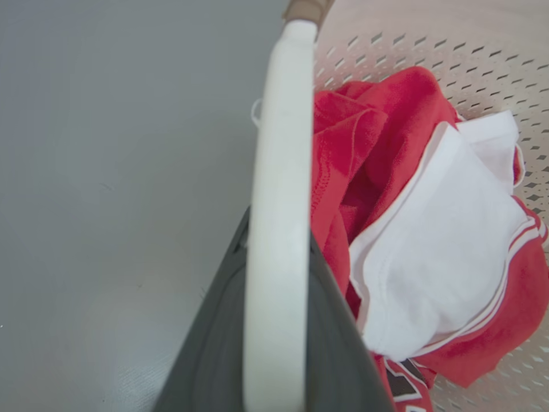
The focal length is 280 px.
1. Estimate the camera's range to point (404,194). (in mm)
About 129 millimeters.
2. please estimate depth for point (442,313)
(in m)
About 0.150 meters.
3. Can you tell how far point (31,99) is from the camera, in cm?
About 17.5 centimeters.
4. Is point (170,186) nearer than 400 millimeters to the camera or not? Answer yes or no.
Yes.
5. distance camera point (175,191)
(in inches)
About 7.7 inches.
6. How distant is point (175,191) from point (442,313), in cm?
About 17.8 centimeters.
